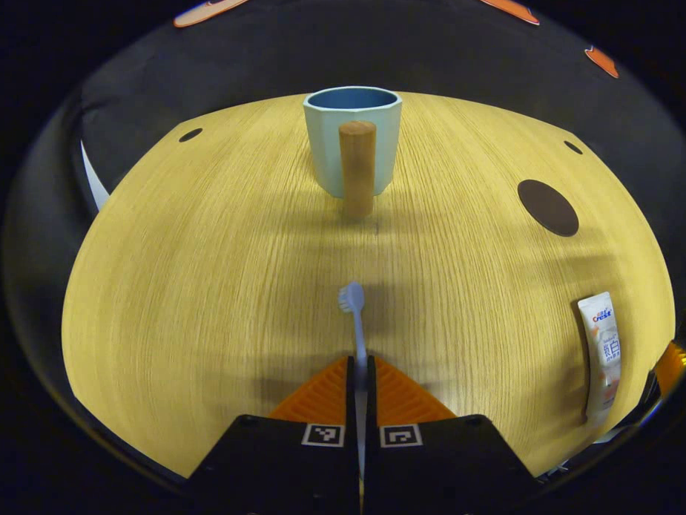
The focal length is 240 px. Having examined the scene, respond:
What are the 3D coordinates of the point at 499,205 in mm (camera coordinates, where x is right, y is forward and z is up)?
(158, 199, 61)

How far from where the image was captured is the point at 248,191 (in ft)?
0.764

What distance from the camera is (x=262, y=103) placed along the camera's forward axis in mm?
387

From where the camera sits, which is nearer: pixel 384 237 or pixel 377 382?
pixel 377 382

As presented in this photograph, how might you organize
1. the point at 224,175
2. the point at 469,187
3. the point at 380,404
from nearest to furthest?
the point at 380,404 < the point at 469,187 < the point at 224,175

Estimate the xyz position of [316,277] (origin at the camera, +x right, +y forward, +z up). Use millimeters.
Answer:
(-20, 176, -17)

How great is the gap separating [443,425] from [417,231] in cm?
16.3

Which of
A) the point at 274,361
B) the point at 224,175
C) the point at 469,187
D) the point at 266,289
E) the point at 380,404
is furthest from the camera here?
the point at 224,175

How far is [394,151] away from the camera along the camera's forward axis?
0.184 metres

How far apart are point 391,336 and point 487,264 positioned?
0.339 feet

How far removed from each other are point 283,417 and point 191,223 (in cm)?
23.1

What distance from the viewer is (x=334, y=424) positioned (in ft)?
0.238

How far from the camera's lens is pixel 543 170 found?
0.230 meters

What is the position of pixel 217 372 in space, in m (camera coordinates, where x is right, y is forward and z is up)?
(-0.097, 0.141, -0.097)

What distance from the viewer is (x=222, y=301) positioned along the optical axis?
0.171m

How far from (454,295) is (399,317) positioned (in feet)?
0.151

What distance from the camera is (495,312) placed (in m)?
0.148

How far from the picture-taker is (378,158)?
177 millimetres

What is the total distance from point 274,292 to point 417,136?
0.277 meters

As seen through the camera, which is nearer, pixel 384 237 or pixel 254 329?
pixel 254 329

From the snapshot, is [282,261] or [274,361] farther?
[282,261]

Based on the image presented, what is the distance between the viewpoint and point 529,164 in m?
0.235

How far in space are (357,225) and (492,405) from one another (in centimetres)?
19.7
